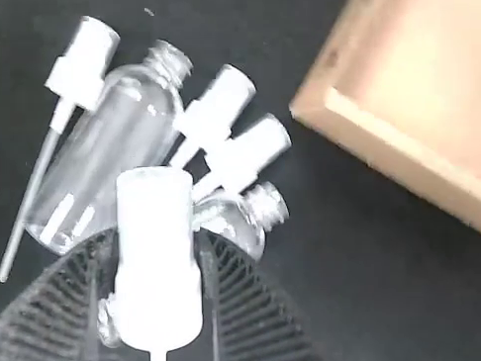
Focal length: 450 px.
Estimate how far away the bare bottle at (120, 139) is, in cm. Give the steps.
Physical size ≈ 12.5 cm
Opposite edges: (52, 249), (177, 50)
Size in the image = sqrt((177 - 52)^2 + (249 - 50)^2) = 235 px
Distance from the camera = focal length * physical size / size in the image = 450 * 12.5 / 235 = 23.9 cm
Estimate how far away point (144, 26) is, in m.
0.24
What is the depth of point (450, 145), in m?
0.25
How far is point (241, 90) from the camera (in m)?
0.24
